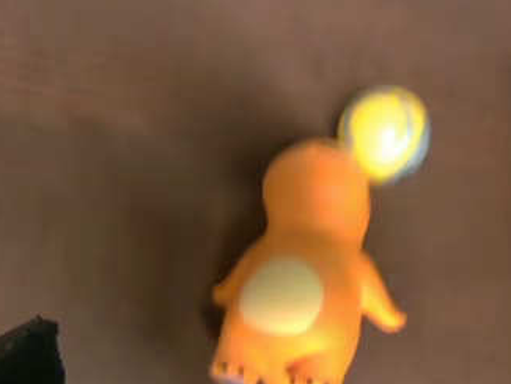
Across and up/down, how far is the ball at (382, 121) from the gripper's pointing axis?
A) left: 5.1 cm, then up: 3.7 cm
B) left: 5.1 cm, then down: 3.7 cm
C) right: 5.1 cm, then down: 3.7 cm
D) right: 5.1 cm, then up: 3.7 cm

C

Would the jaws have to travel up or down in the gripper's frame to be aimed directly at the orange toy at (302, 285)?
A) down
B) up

A

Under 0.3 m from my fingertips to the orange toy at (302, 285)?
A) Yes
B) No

A

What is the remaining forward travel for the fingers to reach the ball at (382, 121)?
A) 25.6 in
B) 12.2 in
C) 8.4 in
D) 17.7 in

C

